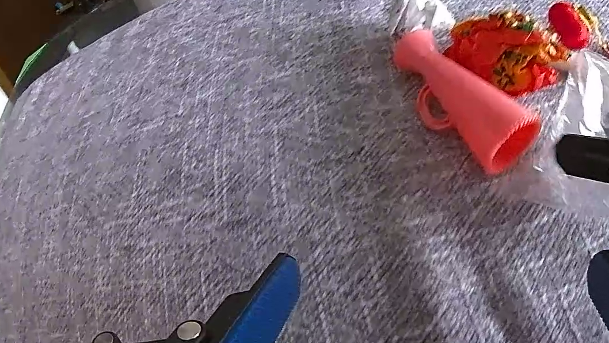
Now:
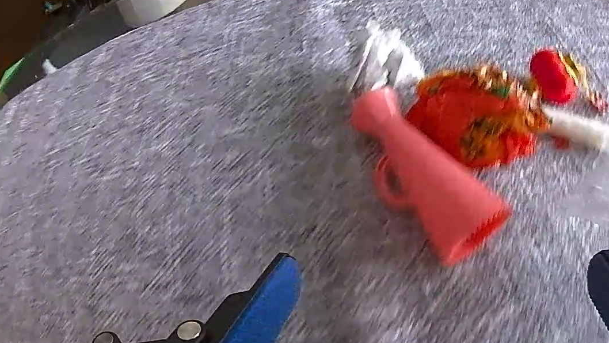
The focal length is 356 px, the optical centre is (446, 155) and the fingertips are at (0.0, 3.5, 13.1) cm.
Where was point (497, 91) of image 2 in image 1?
[522, 28]
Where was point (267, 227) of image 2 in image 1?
[315, 153]
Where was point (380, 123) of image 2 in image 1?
[422, 57]
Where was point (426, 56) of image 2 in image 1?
[455, 12]
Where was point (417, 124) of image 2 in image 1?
[453, 58]
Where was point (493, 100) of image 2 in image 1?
[519, 34]
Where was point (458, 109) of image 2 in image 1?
[489, 45]
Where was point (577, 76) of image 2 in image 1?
[590, 25]
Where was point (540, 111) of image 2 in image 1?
[560, 46]
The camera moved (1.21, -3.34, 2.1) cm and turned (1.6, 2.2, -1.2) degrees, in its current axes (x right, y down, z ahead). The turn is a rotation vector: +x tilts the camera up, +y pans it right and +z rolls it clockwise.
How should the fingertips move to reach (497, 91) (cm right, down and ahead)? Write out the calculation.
In image 1: (522, 28)
Lens distortion: too large to triangulate
Depth ≈ 16.7 cm
Right of the camera = (x - centre x) * depth / focal length = (497 - 446) * 16.7 / 356 = 2.4 cm
Down from the camera = (y - centre y) * depth / focal length = (91 - 155) * 16.7 / 356 = -3.0 cm
Offset = (right, down, depth) - fingertips = (2.4, -3.0, 16.7) - (0.0, 3.5, 13.1) = (2.4, -6.5, 3.6) cm
If I closed now, would that point be between the fingertips? no
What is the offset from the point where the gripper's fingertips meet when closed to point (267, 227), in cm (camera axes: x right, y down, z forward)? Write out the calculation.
In image 1: (315, 153)
Lens distortion: too large to triangulate
Depth ≈ 15.5 cm
Right of the camera ≈ -8.8 cm
Down from the camera ≈ 3.5 cm
Offset = (right, down, depth) - fingertips = (-8.8, 3.5, 15.5) - (0.0, 3.5, 13.1) = (-8.8, 0.0, 2.4) cm
If I closed now, would that point be between the fingertips? no
